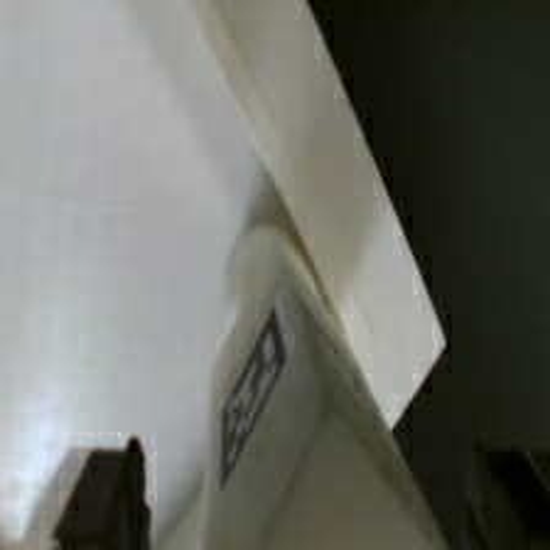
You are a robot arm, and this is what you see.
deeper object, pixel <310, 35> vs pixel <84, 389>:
pixel <84, 389>
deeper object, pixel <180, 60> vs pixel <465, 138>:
pixel <465, 138>
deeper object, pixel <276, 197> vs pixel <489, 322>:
pixel <489, 322>
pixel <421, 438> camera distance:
17.9 cm
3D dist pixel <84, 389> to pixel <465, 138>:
16.1 cm
